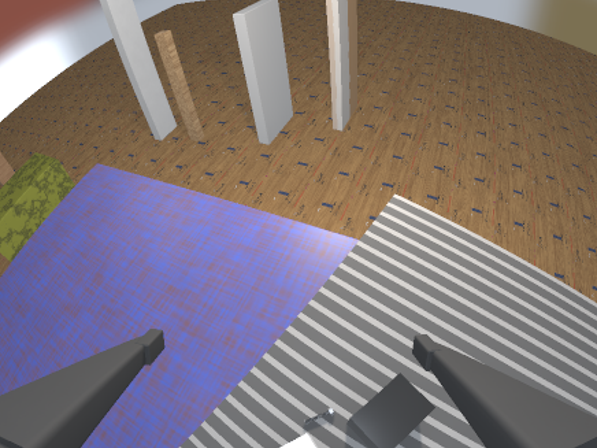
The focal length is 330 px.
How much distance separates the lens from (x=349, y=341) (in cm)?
28.4

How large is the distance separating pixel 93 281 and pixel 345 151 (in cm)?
134.9

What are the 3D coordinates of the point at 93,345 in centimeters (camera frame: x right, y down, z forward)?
(-22.1, 13.1, 29.5)

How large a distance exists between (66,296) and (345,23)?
1437 millimetres

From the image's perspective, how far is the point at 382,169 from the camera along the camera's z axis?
1.445 m

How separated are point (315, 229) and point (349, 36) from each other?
134.5 cm

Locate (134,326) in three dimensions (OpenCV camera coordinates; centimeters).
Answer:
(-17.1, 10.7, 30.9)

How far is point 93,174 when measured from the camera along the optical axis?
48.6 centimetres

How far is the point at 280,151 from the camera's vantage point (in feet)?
5.205

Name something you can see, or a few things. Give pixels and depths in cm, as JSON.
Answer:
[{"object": "block", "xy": [390, 415], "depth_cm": 19.5}, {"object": "bolt", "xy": [330, 411], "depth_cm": 24.0}]

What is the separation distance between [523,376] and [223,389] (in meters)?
0.277

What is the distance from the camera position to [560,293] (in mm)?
281

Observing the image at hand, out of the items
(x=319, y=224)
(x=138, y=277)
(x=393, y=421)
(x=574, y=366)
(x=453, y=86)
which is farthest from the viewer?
(x=453, y=86)

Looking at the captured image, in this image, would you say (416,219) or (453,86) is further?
(453,86)

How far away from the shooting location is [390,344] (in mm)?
278

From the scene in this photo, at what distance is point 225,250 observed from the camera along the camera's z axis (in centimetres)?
36.2

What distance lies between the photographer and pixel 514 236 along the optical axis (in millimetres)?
1150
